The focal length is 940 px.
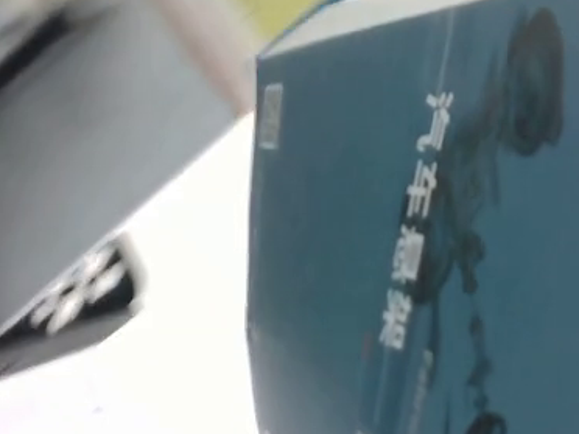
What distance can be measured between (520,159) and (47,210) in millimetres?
267

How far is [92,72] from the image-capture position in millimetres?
348

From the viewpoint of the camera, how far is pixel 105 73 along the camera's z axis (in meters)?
0.347

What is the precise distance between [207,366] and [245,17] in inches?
16.29

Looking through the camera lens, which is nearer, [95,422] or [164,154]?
[164,154]

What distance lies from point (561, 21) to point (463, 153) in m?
0.032

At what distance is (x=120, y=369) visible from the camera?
0.573 meters

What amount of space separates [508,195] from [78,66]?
9.17 inches

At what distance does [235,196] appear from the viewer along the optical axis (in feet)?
2.904

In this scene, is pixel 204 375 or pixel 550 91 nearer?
pixel 550 91

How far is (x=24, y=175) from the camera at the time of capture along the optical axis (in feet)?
1.244

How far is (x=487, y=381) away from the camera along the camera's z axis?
15.2 centimetres

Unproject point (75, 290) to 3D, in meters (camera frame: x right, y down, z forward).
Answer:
(-0.119, 0.041, 0.529)

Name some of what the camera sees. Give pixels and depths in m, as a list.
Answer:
- dark teal back cover [520, 296]: 0.145 m

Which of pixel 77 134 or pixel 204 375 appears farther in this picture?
pixel 204 375

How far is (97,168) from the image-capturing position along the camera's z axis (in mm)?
363

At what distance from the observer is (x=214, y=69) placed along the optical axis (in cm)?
33.5

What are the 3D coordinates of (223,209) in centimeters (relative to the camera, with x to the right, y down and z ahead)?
(-6.0, -0.7, 85.7)
